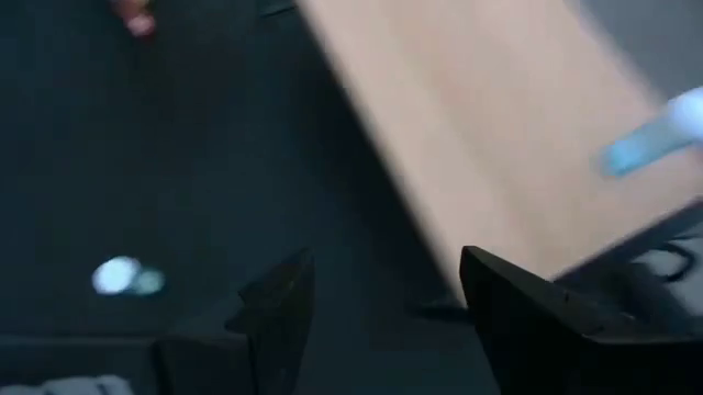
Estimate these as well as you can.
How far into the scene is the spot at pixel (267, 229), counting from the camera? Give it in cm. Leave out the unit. 35.3
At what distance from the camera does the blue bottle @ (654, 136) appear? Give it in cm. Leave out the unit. 20.5
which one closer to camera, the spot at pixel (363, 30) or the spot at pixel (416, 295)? spot at pixel (363, 30)
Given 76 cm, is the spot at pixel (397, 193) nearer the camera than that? yep
